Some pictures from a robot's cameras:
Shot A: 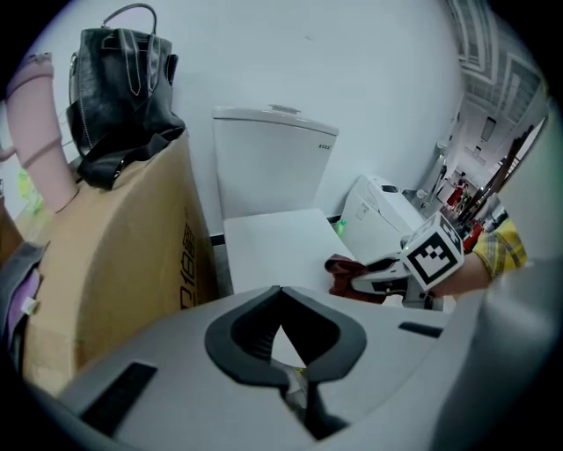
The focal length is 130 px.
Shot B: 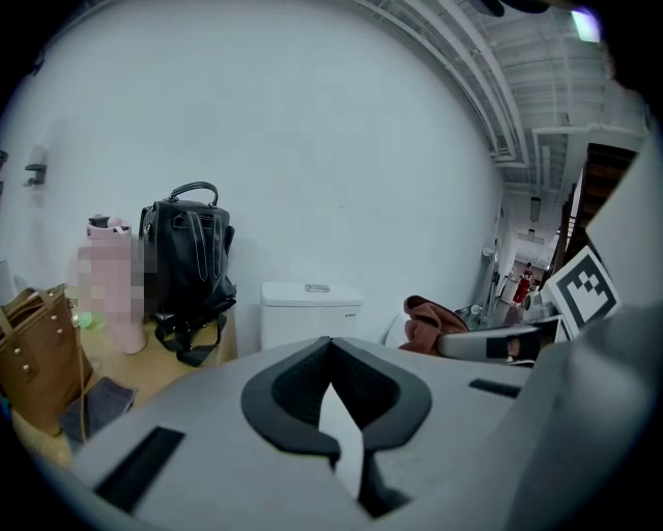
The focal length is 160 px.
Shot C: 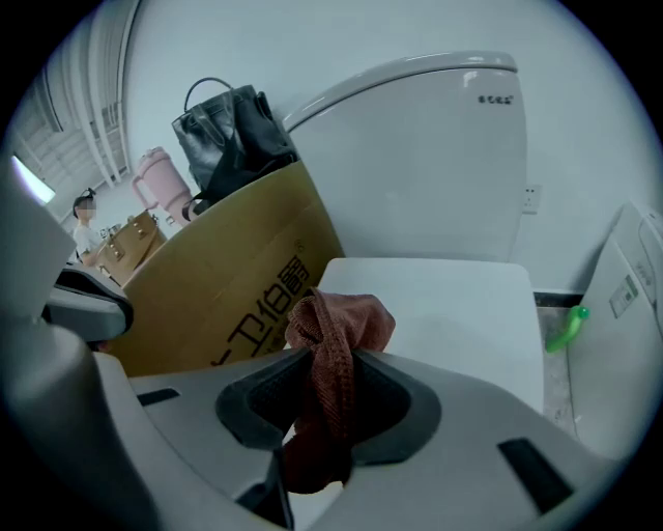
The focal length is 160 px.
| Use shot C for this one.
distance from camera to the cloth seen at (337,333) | 0.097 m |
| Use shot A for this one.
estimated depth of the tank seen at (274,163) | 0.340 m |
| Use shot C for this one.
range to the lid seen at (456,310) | 0.166 m |
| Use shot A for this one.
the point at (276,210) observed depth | 0.468 m |
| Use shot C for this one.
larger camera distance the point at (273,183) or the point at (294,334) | the point at (273,183) |
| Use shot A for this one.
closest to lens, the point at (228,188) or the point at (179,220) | the point at (179,220) |
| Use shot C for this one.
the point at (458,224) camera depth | 0.196 m |
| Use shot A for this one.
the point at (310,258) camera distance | 0.353 m |
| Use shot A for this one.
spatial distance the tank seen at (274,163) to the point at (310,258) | 0.277 m |
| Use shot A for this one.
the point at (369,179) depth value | 0.714 m |
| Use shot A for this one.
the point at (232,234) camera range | 0.343 m |
